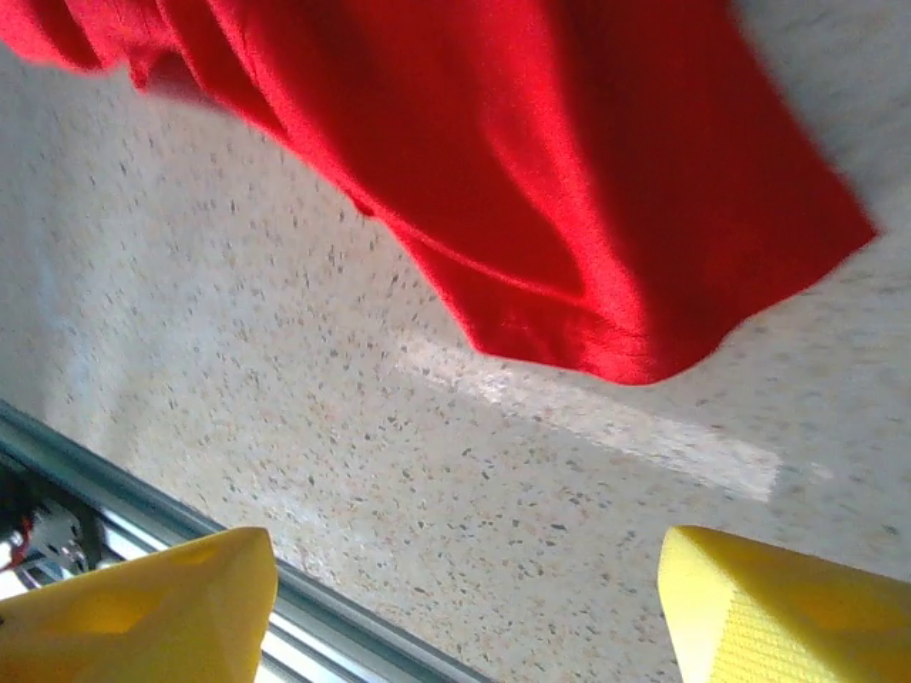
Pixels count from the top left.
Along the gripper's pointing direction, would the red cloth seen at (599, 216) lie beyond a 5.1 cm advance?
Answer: yes
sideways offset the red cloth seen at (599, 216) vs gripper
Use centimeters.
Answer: 3.5 cm right
